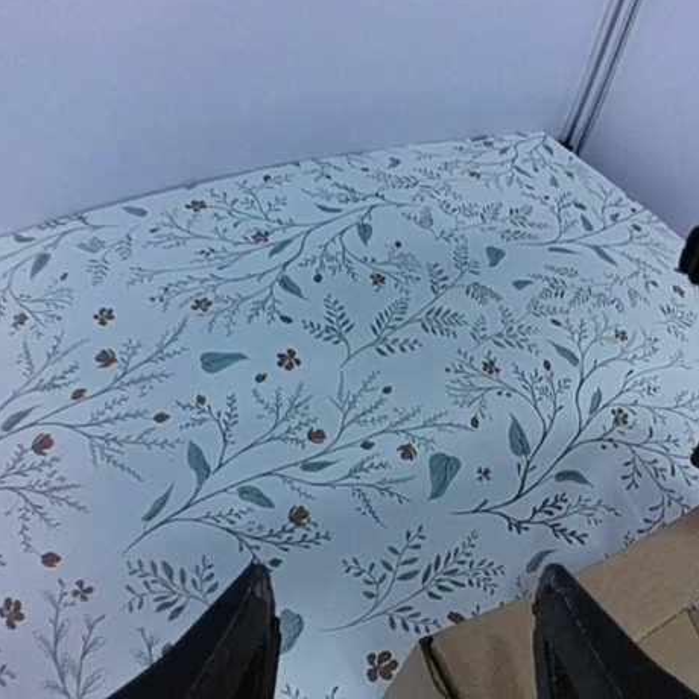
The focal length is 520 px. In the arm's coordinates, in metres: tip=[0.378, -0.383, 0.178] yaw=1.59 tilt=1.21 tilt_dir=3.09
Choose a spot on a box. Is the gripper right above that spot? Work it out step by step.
Box: pixel (693, 553)
Spot straight below the gripper: (334, 674)
Error right in the picture ≈ 0.106 m
Error up in the picture ≈ 0.020 m
Picture right, in the arm's axes = (cos(yaw), sin(yaw)) = (cos(1.59), sin(1.59)) = (-0.019, 1.000)
Picture up, in the arm's axes = (-sin(yaw), cos(yaw)) = (-1.000, -0.019)
Move = error right * picture right + error up * picture up = 0.106 * (-0.019, 1.000) + 0.020 * (-1.000, -0.019) = (-0.022, 0.106) m
Goal = tip + move = (0.378, -0.383) + (-0.022, 0.106) = (0.356, -0.277) m
Length of the move = sqrt((-0.022)^2 + 0.106^2) = 0.108 m
Lined up (within 0.02 m)? 0.108 >= 0.02, so no
